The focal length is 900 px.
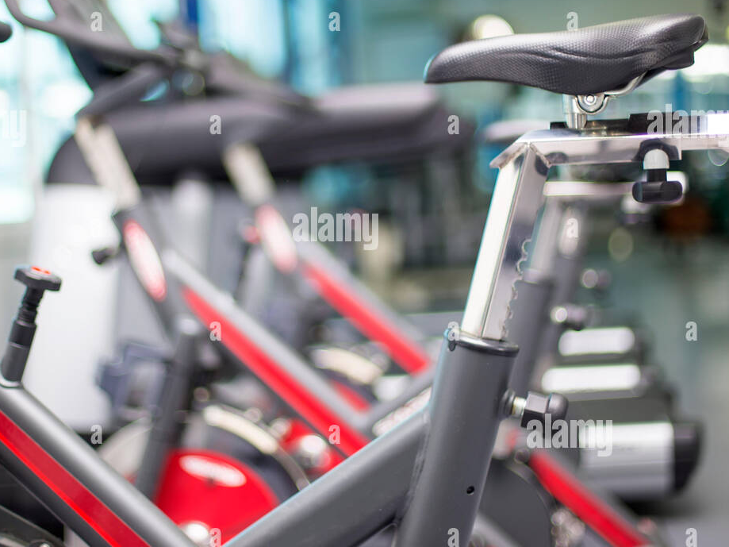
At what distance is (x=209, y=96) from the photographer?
2.82m

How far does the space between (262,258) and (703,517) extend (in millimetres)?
1948

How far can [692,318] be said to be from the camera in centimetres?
628

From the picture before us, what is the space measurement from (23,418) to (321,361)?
191 cm

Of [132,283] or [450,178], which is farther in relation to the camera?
[450,178]

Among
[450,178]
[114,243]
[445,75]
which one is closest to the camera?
[445,75]

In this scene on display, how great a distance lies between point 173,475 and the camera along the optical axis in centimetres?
196

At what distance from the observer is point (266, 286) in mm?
3727

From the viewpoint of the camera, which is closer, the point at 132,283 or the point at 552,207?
the point at 552,207

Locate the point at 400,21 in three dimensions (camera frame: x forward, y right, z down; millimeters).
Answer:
(12798, 520, -3609)

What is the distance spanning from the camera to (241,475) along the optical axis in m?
2.02

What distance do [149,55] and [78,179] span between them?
85 centimetres

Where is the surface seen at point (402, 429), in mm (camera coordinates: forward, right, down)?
(1306, 55, 227)

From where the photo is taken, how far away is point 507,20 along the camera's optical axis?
1105 cm

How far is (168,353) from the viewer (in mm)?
2054

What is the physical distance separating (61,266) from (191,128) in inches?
23.9

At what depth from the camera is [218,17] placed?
5802 millimetres

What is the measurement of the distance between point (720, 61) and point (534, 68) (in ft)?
32.3

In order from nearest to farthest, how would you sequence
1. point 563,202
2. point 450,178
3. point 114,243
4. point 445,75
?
1. point 445,75
2. point 563,202
3. point 114,243
4. point 450,178

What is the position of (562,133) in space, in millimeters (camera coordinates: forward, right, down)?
(1223, 268, -190)

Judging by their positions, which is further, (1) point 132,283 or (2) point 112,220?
(1) point 132,283

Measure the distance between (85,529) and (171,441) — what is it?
22.5 inches

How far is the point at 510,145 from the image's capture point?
1242mm
